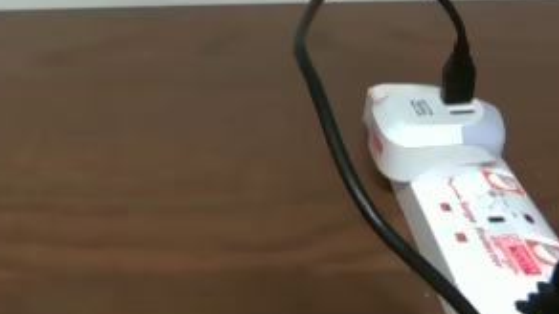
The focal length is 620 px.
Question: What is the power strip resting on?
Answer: The power strip is on a brown wooden surface.

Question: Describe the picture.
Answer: A white power strip with red markings and a white adapter plugged into it lies on a dark brown wood-grain surface, with black cables running across and into it.

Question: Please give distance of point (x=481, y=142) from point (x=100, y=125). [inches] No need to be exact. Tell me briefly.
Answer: Looks like 10in.

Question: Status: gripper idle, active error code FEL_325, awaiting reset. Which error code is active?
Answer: FEL_325

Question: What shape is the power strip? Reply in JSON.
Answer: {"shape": "rectangular"}

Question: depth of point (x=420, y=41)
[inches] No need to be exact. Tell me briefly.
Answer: Roughly 21in from the viewpoint.

